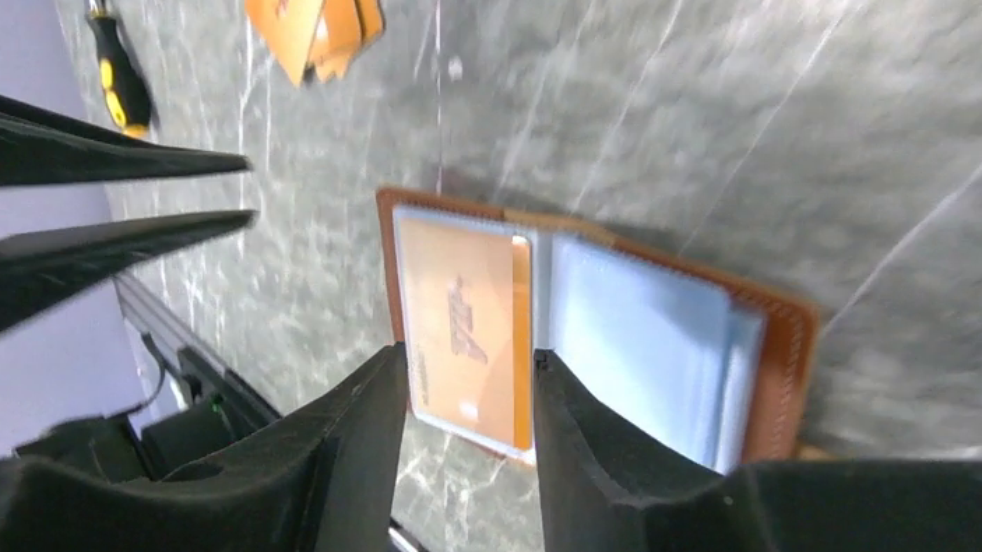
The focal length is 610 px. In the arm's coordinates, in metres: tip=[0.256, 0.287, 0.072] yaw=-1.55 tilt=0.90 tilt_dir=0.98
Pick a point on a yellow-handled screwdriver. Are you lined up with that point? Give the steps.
Yellow-handled screwdriver: at (123, 85)
Spot straight below the gripper: (593, 298)
Error right in the picture: about -0.389 m
Error up in the picture: about 0.037 m
Picture right, in the arm's axes = (cos(yaw), sin(yaw)) = (cos(-1.55), sin(-1.55)) = (0.021, -1.000)
Picture up, in the arm's axes = (-sin(yaw), cos(yaw)) = (1.000, 0.021)
Move = error right * picture right + error up * picture up = -0.389 * (0.021, -1.000) + 0.037 * (1.000, 0.021) = (0.029, 0.390) m
New position = tip + move = (0.256, 0.287) + (0.029, 0.390) = (0.285, 0.677) m
Length of the move = sqrt(0.029^2 + 0.390^2) = 0.391 m
Lined up (within 0.02 m)? 0.391 >= 0.02, so no
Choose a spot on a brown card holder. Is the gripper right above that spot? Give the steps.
Brown card holder: at (794, 319)
Spot straight below the gripper: (593, 298)
Error right in the picture: about 0.056 m
Error up in the picture: about 0.012 m, after correcting for the viewing angle (in raw pixels, the point is below the landing spot)
Picture right, in the arm's axes = (cos(yaw), sin(yaw)) = (cos(-1.55), sin(-1.55)) = (0.021, -1.000)
Picture up, in the arm's axes = (-sin(yaw), cos(yaw)) = (1.000, 0.021)
Move = error right * picture right + error up * picture up = 0.056 * (0.021, -1.000) + 0.012 * (1.000, 0.021) = (0.013, -0.056) m
New position = tip + move = (0.256, 0.287) + (0.013, -0.056) = (0.269, 0.231) m
Length of the move = sqrt(0.013^2 + (-0.056)^2) = 0.057 m
Lined up (within 0.02 m)? 0.057 >= 0.02, so no
